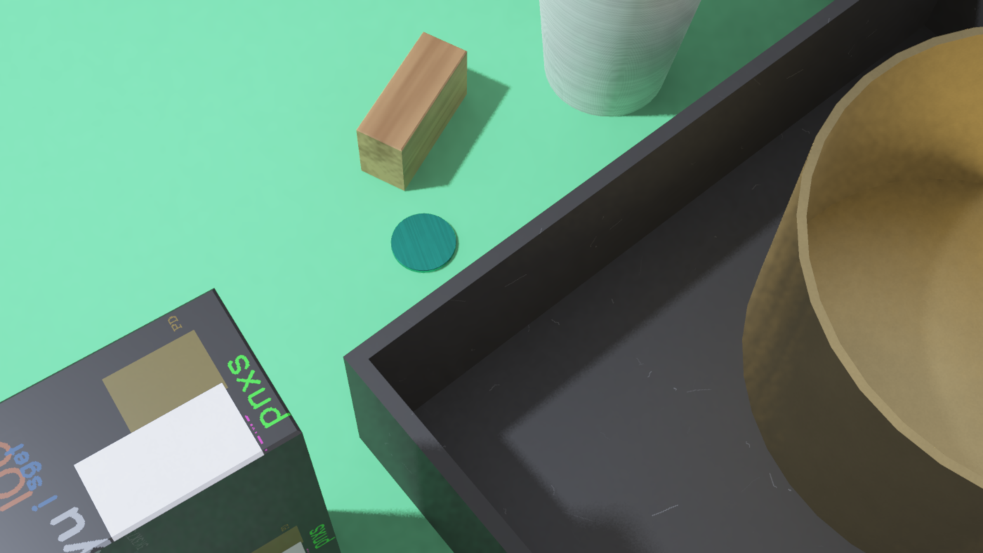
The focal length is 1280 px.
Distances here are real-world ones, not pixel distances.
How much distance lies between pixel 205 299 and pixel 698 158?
0.770 ft

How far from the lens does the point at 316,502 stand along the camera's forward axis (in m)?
0.32

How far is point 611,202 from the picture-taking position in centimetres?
43.7

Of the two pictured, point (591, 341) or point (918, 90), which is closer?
point (918, 90)

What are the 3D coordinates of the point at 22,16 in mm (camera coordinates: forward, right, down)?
(536, -196, -109)

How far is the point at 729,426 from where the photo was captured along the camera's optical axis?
1.511 feet

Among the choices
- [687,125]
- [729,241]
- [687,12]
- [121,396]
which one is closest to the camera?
[121,396]

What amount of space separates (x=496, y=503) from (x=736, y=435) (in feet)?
0.29

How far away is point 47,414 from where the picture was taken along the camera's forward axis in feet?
0.89

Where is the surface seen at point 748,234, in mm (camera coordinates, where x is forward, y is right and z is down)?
(496, 99, -16)

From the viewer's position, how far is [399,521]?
0.45 m

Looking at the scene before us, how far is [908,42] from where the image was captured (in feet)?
1.76

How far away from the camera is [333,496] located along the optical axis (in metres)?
0.45

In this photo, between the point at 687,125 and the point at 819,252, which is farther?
the point at 819,252

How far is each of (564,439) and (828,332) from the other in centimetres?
11.8

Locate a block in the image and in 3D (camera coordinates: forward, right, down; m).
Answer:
(413, 111), at (0.484, -0.030, -0.062)

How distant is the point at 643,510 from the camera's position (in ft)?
1.46

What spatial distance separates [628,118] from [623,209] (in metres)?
0.08
